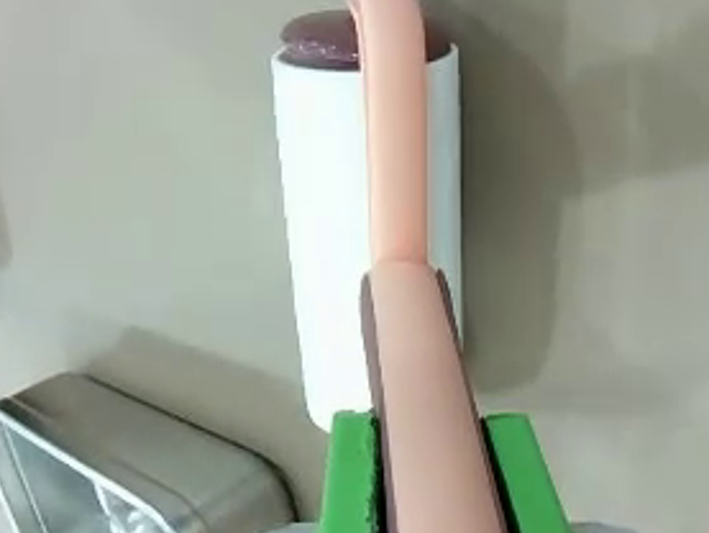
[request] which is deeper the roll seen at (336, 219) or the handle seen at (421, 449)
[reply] The roll.
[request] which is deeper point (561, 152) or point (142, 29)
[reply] Point (142, 29).
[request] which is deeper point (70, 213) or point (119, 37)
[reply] Point (70, 213).
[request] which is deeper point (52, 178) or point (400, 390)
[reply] Point (52, 178).
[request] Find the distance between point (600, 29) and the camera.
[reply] 7.8 in.
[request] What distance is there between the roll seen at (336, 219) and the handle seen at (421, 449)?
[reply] 3.3 in.
